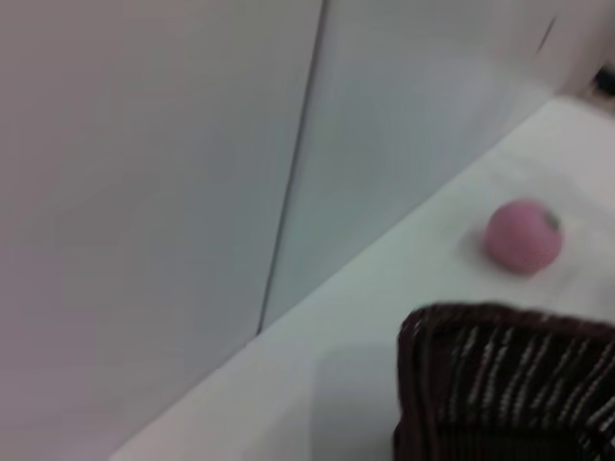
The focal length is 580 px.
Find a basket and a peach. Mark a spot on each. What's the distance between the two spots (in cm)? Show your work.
Basket: pixel (500, 385), depth ≈ 38.5 cm
Peach: pixel (524, 235), depth ≈ 48.7 cm
Difference across the image ≈ 11.2 cm
Depth difference = 48.7 − 38.5 = 10.2 cm
Total distance = √(difference across the image² + depth difference²) = √(11.2² + 10.2²) = 15.1 cm
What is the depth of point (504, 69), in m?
0.531
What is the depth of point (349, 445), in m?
0.372
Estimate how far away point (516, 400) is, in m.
0.393
